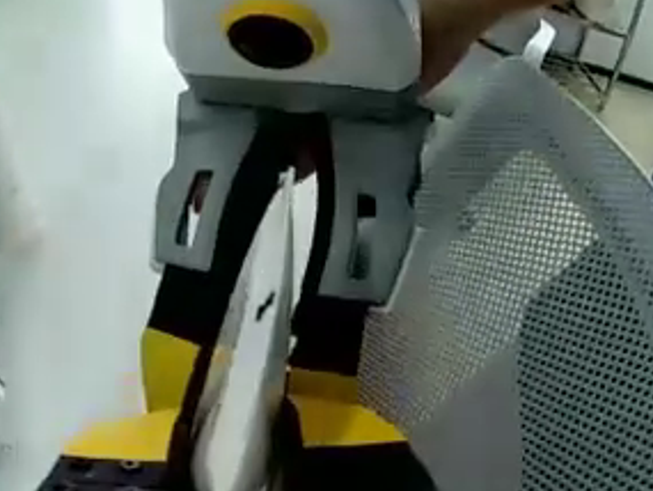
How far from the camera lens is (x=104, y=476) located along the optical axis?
73 millimetres

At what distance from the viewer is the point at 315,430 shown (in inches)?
3.81

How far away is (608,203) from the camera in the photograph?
0.197 m

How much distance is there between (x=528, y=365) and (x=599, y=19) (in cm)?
241.3

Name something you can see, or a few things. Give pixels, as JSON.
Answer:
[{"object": "white squeeze tube", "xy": [244, 336]}]

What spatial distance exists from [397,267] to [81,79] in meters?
0.428

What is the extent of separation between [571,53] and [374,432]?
2941mm

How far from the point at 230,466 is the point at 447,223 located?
0.225 meters

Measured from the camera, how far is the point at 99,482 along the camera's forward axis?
0.070m

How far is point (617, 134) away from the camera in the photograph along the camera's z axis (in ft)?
6.815

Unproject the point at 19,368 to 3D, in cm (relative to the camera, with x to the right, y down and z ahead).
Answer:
(-17.2, 7.8, 23.5)

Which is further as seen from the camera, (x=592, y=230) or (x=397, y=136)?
(x=592, y=230)

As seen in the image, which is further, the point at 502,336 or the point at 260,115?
the point at 502,336

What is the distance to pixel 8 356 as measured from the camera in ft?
0.778

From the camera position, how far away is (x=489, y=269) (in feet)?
0.834

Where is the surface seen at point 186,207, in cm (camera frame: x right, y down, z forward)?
(-4.8, -1.3, 16.1)

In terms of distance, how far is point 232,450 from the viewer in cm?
8.7

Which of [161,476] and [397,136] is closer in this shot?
[161,476]
